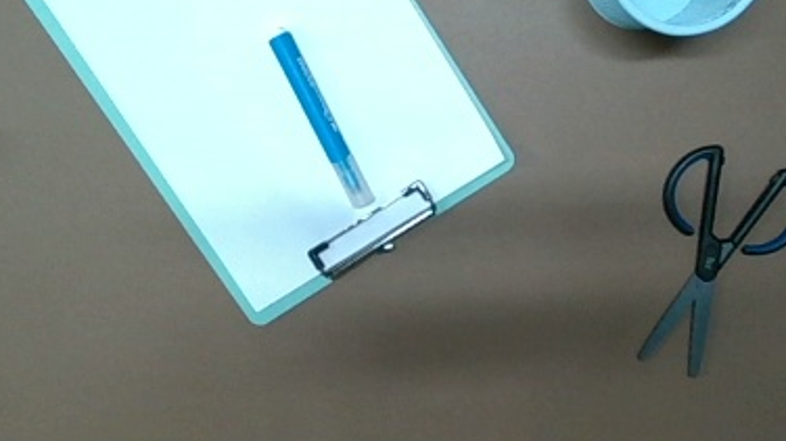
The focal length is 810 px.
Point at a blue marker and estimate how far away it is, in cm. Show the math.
Position in the image: (287, 51)
Edges: (279, 36), (365, 206)
Size in pixels = √((365 − 279)² + (206 − 36)²) = 191 px
Real size ≈ 12.8 cm
Depth = focal length × real size / size in pixels = 810 × 12.8 / 191 = 54.3 cm
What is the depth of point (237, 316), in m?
0.58
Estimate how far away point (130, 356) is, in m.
0.59
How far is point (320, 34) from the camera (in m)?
0.55
